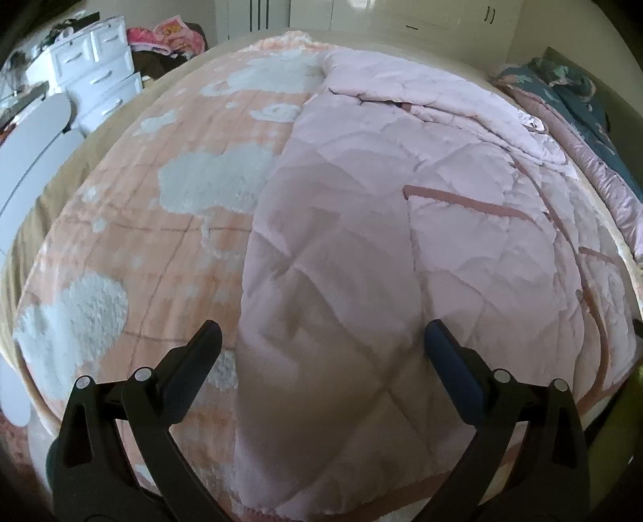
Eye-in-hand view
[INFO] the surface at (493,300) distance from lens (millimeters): 117
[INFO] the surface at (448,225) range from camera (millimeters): 143
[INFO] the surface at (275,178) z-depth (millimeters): 161
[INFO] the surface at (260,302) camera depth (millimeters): 109
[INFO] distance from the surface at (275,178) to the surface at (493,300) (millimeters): 159
